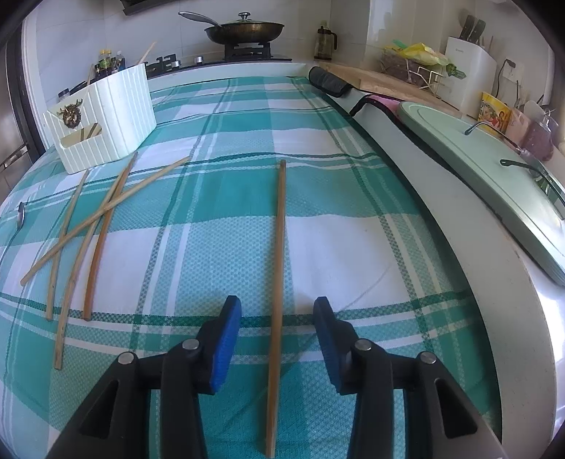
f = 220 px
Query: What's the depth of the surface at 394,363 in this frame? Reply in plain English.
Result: In camera coordinates, the surface at 394,363 has a depth of 6.5 centimetres.
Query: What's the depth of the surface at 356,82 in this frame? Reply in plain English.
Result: In camera coordinates, the surface at 356,82 has a depth of 26.7 centimetres.
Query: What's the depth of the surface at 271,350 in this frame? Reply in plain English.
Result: In camera coordinates, the surface at 271,350 has a depth of 10.3 centimetres.
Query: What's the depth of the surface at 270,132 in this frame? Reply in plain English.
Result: In camera coordinates, the surface at 270,132 has a depth of 27.5 centimetres.
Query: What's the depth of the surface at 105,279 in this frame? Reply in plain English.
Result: In camera coordinates, the surface at 105,279 has a depth of 12.4 centimetres.
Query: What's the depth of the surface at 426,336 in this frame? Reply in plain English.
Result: In camera coordinates, the surface at 426,336 has a depth of 10.4 centimetres.
